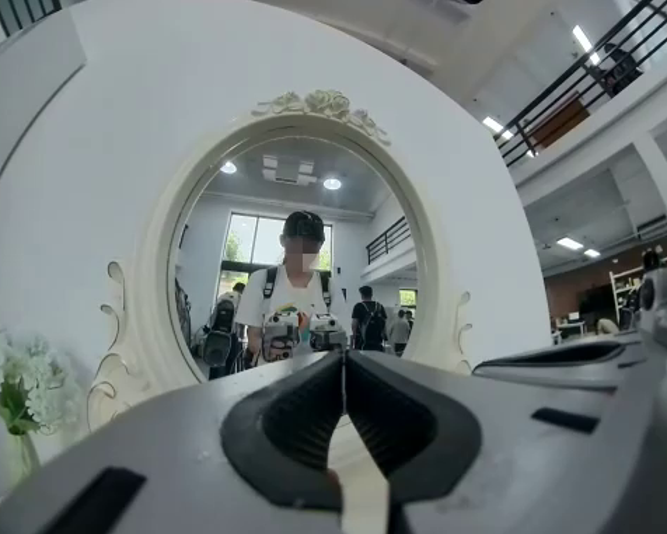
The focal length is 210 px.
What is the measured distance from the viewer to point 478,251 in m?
0.461

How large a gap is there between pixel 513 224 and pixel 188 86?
1.070m

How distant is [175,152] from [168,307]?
0.266m

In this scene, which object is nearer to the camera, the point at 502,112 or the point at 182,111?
the point at 182,111

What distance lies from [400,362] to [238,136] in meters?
0.429

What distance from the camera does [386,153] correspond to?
0.406 metres

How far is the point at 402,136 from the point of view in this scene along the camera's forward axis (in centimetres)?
48.8

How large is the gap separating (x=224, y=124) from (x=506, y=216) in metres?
0.866

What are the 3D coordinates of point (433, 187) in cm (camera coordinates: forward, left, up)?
(46.4, -24.7, 19.3)

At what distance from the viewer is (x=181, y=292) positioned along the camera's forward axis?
27.7 cm

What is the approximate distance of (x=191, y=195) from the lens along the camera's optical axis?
299 mm

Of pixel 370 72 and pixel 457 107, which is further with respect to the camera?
pixel 457 107

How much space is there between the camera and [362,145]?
1.379 feet

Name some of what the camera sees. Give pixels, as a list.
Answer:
- oval mirror (297,257)

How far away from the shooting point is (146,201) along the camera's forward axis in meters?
0.257

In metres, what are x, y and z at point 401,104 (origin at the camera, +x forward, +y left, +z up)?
(0.555, -0.223, 0.530)

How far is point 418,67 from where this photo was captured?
2935mm

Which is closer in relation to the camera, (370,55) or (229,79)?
(229,79)
